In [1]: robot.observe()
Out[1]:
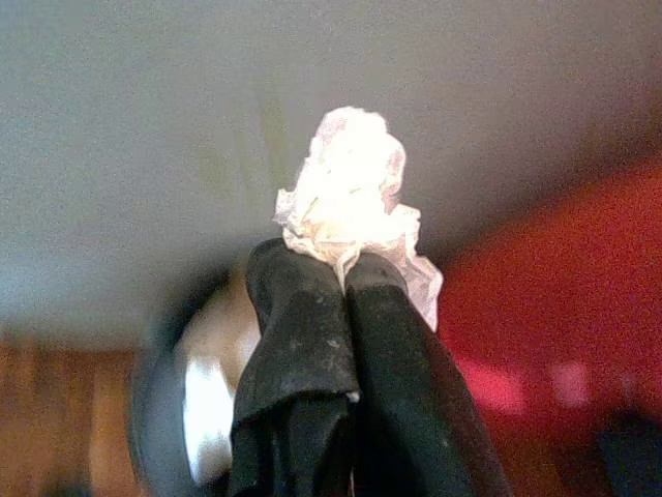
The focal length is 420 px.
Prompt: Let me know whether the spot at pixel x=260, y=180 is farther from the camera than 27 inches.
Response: No

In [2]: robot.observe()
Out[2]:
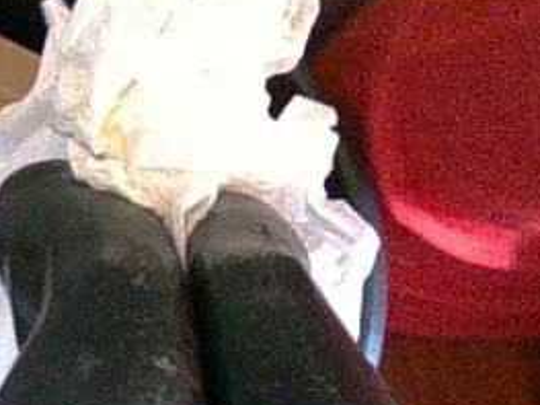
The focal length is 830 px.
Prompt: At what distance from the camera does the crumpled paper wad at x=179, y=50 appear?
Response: 3.7 inches

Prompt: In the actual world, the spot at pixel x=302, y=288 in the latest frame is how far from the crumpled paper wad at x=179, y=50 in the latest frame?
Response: 1.5 inches

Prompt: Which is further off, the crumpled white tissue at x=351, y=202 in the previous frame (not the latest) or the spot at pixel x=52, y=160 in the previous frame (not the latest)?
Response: The spot at pixel x=52, y=160 in the previous frame (not the latest)

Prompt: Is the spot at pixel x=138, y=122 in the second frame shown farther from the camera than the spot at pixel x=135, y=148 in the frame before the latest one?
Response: No

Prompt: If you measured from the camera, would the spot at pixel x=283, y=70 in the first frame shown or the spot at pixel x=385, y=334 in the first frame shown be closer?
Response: The spot at pixel x=385, y=334 in the first frame shown

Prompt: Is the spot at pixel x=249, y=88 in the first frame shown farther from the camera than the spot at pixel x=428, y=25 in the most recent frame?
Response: No

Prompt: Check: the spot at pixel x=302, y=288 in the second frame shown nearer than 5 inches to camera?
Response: Yes

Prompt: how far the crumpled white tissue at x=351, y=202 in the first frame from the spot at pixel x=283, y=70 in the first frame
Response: 7.9 inches

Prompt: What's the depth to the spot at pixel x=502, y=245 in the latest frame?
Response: 17.3 inches

